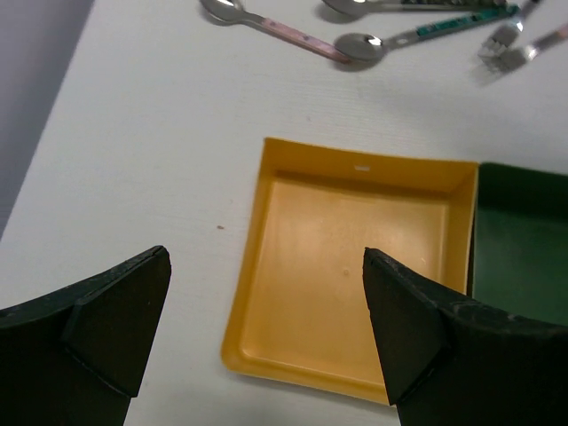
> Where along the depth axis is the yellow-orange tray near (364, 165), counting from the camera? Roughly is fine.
32 centimetres
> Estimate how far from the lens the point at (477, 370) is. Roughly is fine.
6 centimetres
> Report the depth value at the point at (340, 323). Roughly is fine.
32 centimetres
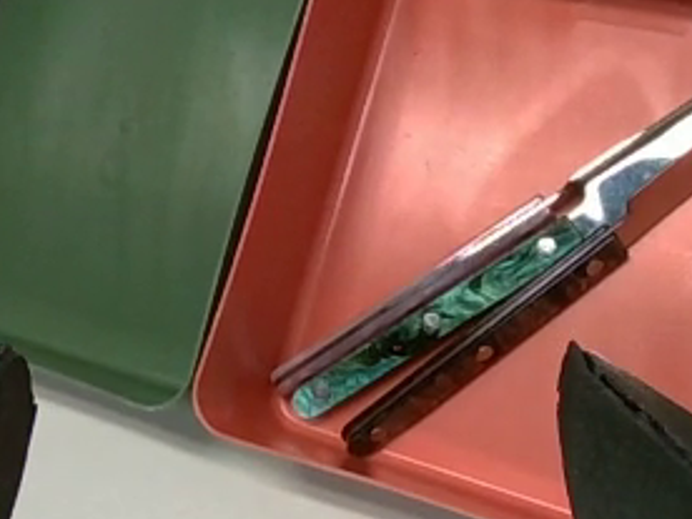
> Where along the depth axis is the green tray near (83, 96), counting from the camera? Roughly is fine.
41 centimetres
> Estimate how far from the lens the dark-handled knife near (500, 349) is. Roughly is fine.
33 centimetres
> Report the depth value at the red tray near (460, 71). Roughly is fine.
36 centimetres
